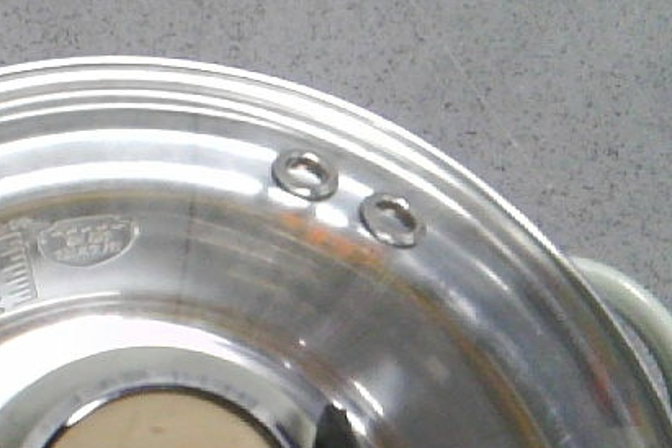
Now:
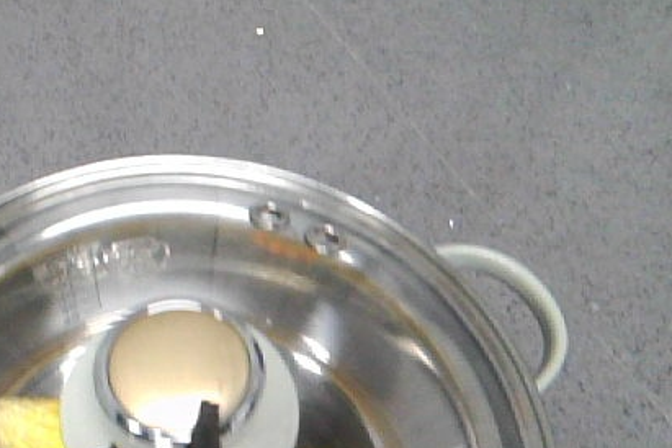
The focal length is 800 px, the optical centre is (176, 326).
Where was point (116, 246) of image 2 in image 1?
[59, 224]
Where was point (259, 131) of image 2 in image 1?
[252, 45]
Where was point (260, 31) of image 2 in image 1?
out of view
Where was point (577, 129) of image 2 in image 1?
[645, 70]
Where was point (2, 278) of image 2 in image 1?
out of view
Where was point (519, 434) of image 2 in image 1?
out of view
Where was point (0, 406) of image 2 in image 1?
out of view
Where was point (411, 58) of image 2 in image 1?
out of view
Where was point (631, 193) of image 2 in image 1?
out of view
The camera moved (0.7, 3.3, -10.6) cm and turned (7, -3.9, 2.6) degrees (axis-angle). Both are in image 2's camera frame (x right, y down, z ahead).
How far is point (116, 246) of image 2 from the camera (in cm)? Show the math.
Same point in image 1: (59, 224)
Lens distortion: small
Corrected for the turn = (59, 224) rotated by (-7, 3.9, -2.6) degrees = (113, 327)
Shift in y = 327 - 246 = 81 px
Pixels from centre = 327 - 326 = 1 px
Depth = (focal length * move down - pixels from centre * move ahead) / shift = (800 * 3.3 - 1 * (-10.6)) / 81 = (2640 - (-10.6)) / 81 = 2650.6 / 81 = 32.7 cm
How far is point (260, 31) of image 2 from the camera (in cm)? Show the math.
Same point in image 1: out of view, so can't triangulate
Estimated depth ≈ 55.9 cm
